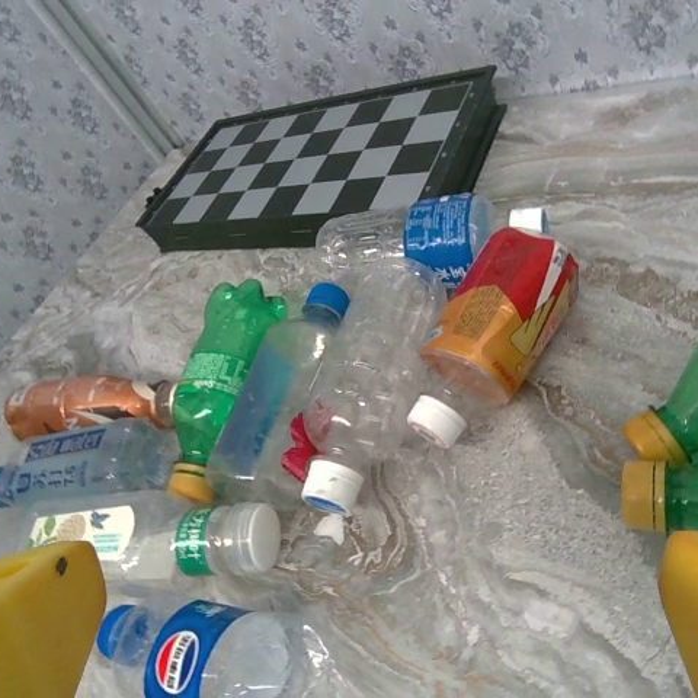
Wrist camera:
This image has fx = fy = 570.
Someone wants to drag the red label at <498, 313> to the blue-labelled bottle at <207, 662>. Do they drag it right or left in the picture?
Answer: left
In the image, which vertical direction moves the gripper toward the blue-labelled bottle at <207, 662>?
Answer: down
Will the fingertips stop short of the red label at <498, 313> if the gripper is pushed forward 46 centimeters? True or false?
Answer: false
